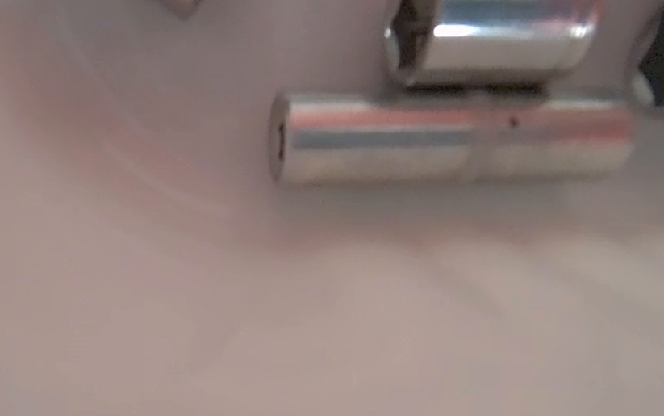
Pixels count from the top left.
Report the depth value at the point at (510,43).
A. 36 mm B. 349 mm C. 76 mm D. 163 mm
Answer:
C
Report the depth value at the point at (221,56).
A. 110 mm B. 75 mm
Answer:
B
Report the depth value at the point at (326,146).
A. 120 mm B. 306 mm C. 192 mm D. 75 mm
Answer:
D
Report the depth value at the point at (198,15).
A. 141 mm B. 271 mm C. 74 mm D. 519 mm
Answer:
C
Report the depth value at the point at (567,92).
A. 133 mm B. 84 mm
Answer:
B
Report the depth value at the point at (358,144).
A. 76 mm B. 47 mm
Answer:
A
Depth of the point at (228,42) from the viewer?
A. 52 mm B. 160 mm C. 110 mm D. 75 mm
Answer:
D
